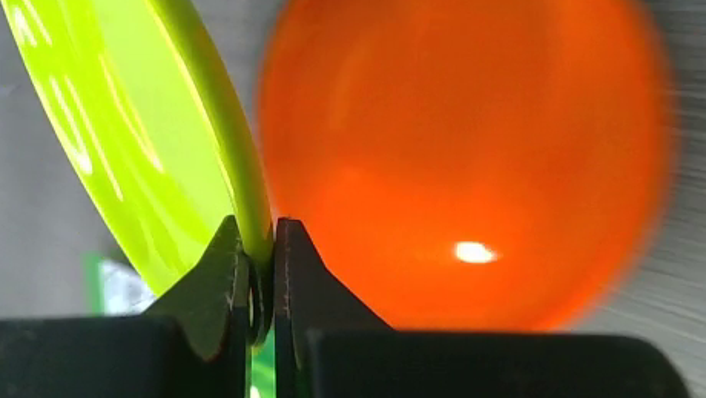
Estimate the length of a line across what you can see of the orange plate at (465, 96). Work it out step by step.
True span ~ 15.0 cm
Edge pixels: (260, 116), (671, 116)
Apparent span = 671 - 260 = 411 px
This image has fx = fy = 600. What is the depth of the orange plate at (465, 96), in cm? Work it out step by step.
Depth = focal length * true span / apparent span = 600 * 15.0 / 411 = 21.9 cm
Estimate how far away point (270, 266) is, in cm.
11.5
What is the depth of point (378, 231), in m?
0.235
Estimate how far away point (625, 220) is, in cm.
18.5
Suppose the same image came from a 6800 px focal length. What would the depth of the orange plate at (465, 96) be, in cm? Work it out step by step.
Depth = focal length * true span / apparent span = 6800 * 15.0 / 411 = 248.2 cm
